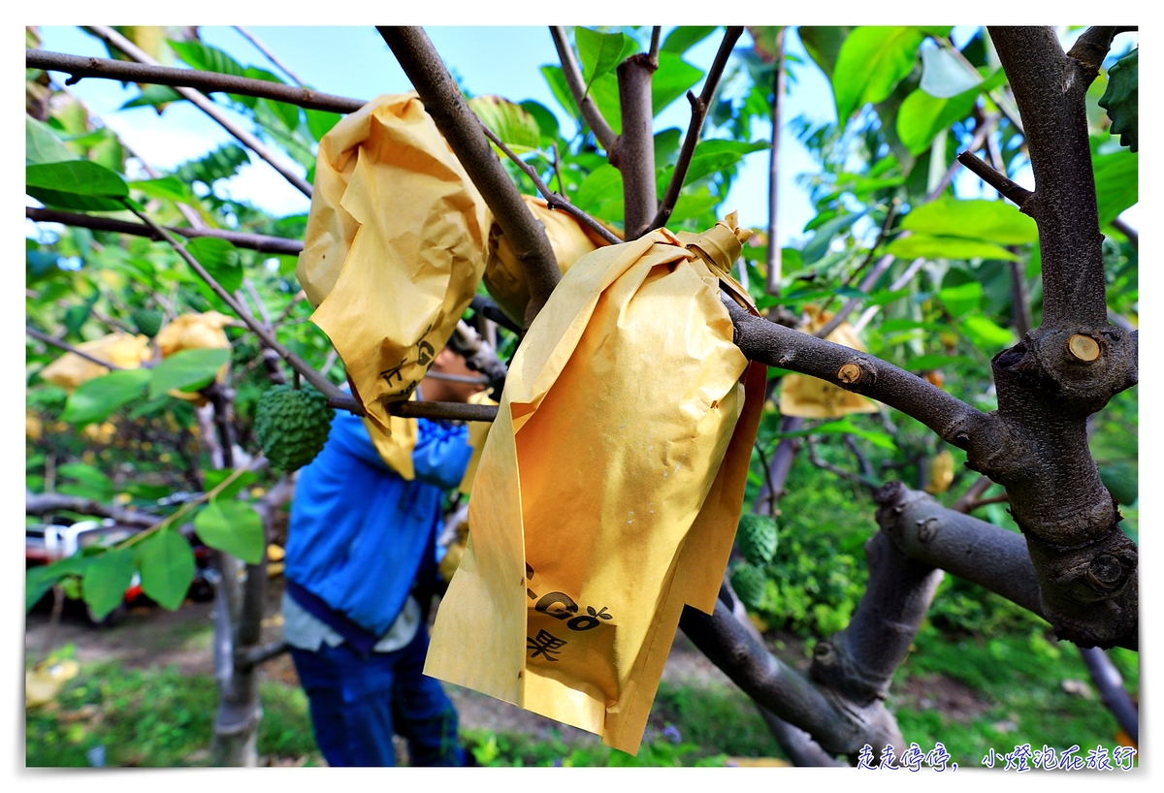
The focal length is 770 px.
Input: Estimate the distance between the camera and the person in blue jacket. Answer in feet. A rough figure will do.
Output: 6 ft
